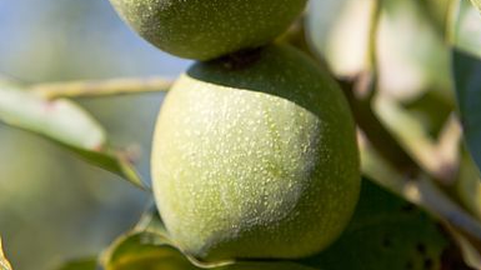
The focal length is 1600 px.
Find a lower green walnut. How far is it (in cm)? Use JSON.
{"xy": [256, 158], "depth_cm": 32.7}
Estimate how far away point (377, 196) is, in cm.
35.7
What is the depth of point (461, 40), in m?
0.392
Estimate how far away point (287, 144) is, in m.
0.328
